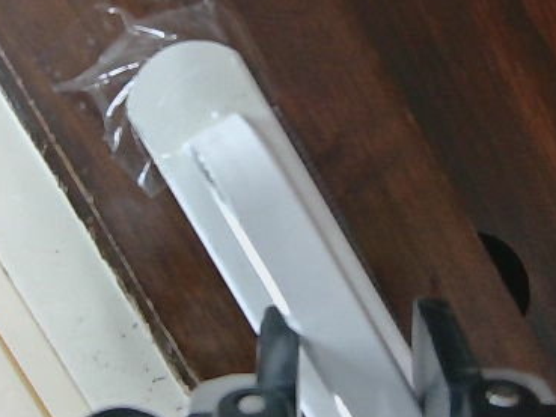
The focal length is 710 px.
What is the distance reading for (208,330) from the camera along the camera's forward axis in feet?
0.570

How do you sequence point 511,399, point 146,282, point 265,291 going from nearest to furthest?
point 511,399
point 265,291
point 146,282

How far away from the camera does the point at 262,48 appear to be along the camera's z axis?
0.170 meters

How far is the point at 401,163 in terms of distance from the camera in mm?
176

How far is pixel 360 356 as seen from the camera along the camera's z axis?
14.2 centimetres

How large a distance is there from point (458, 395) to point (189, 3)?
10.7 centimetres

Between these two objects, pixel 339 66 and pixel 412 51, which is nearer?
pixel 339 66

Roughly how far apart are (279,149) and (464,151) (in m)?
0.095

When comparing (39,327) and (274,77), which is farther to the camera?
(39,327)

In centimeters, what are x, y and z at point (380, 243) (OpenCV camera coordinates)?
(2.6, 0.9, 17.7)

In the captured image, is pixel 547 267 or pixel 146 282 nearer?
pixel 146 282

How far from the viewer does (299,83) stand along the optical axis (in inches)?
6.76

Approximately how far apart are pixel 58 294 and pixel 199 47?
0.103m

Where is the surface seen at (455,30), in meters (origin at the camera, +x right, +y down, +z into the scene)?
(0.057, -0.057, 0.221)

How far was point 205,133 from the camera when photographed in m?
0.141

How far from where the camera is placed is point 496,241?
22.6 centimetres

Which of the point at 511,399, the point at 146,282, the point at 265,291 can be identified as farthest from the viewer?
the point at 146,282

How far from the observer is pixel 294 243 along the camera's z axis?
0.140 meters

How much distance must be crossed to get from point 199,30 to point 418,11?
85 millimetres

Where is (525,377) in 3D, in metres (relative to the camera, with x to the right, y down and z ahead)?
(0.040, 0.027, 0.116)

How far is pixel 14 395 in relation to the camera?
0.224 m

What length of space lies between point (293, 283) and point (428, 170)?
57 millimetres
